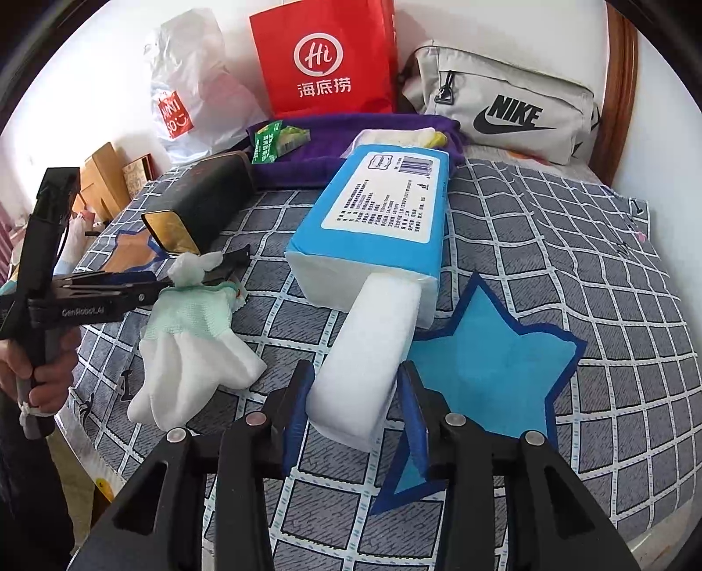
- Give the depth of the surface at <322, 328> relative to the camera. Report lengths in m. Digits only.
= 0.178
- From the camera, how far is the surface at <559, 216>, in m? Digits only.
= 0.239
- Which of the surface at <355, 408> and the surface at <176, 263> is at the greater distance from the camera?
= surface at <176, 263>
- As seen in the photo, which lies farther from the camera: the surface at <346, 73> or the surface at <390, 211>?
= surface at <346, 73>
